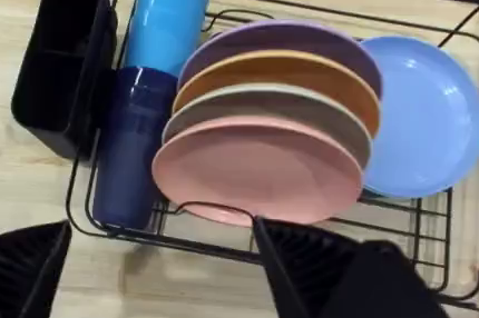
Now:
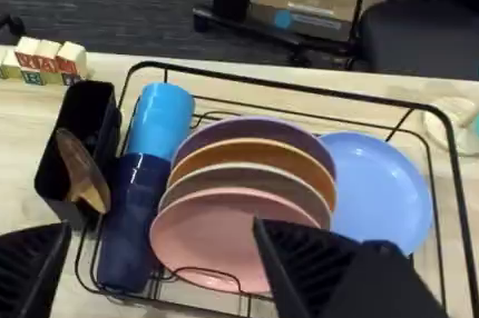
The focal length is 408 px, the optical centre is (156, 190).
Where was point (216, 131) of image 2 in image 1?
[235, 41]
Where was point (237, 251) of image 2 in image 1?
[255, 185]
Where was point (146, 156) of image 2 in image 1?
[147, 70]
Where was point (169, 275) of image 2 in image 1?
[175, 208]
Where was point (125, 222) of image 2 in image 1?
[123, 152]
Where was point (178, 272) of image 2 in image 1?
[185, 207]
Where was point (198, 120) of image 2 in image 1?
[212, 21]
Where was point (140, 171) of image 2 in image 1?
[141, 90]
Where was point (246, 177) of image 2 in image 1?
[269, 101]
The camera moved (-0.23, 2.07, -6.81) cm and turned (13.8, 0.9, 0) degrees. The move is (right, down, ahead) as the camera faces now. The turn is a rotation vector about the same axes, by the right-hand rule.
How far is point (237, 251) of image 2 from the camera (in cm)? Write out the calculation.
Same point in image 1: (255, 185)
Lens distortion: small
With the camera's turn undone = (255, 185) rotated by (-13.8, -0.9, 0) degrees = (251, 285)
Parallax in y = 285 - 251 = 34 px
Pixels from centre = 285 - 190 = 95 px
Depth = (focal length · move down - pixels from centre · move ahead) / parallax = (408 · 2.07 - 95 · (-6.81)) / 34 = (844.56 - (-646.95)) / 34 = 1491.51 / 34 = 43.9 cm
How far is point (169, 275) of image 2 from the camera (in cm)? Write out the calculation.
Same point in image 1: (175, 208)
Lens distortion: small
With the camera's turn undone = (175, 208) rotated by (-13.8, -0.9, 0) degrees = (169, 309)
Parallax in y = 309 - 275 = 34 px
Pixels from centre = 309 - 190 = 119 px
Depth = (focal length · move down - pixels from centre · move ahead) / parallax = (408 · 2.07 - 119 · (-6.81)) / 34 = (844.56 - (-810.39)) / 34 = 1654.95 / 34 = 48.7 cm
